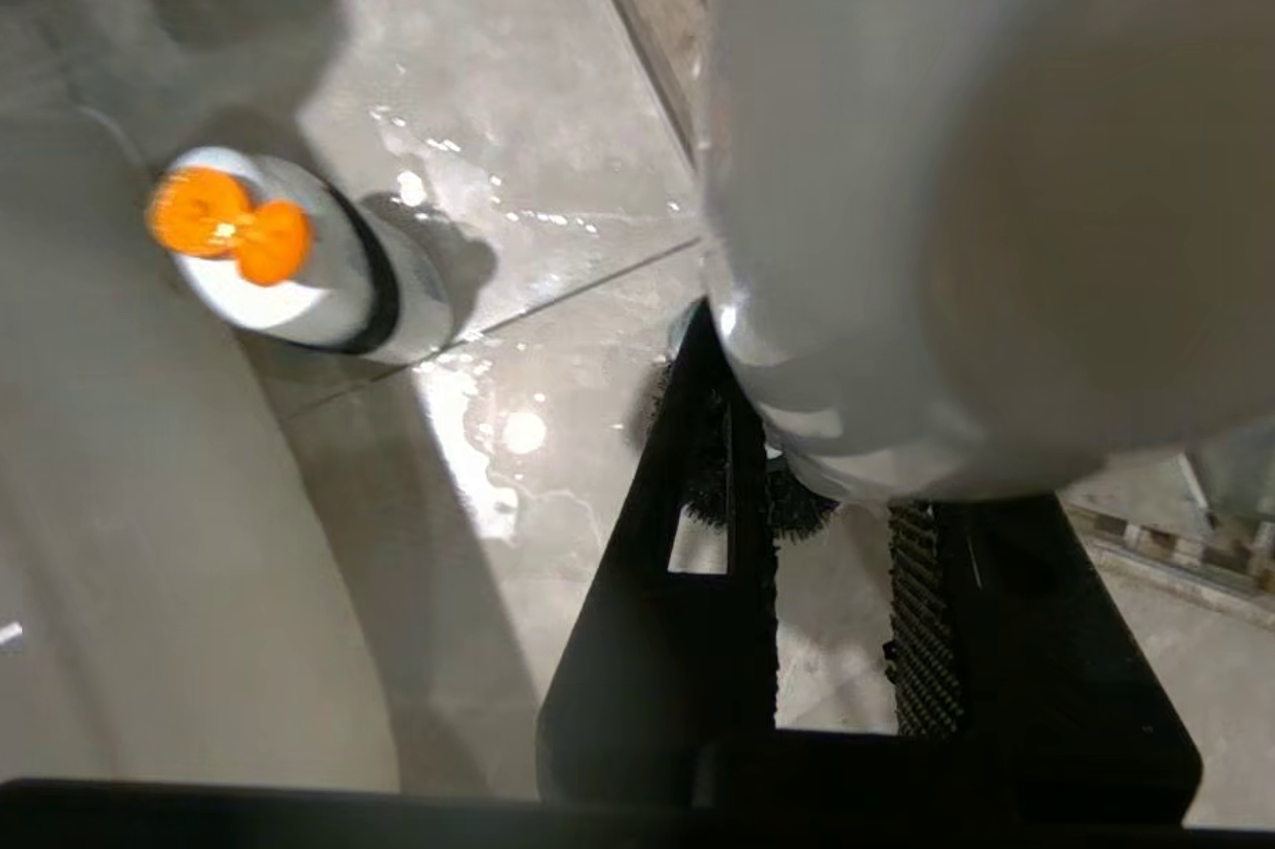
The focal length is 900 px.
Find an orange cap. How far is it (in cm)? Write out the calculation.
Location: (205, 223)
Edges: (217, 256), (245, 188)
Span in pixels = √((245 − 217)² + (256 − 188)²) = 74 px
Physical span ≈ 2.5 cm
Distance = focal length × physical span ÷ span in pixels = 900 × 2.5 ÷ 74 = 30.4 cm
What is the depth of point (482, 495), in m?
0.558
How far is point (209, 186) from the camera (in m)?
0.300
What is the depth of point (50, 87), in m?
0.526
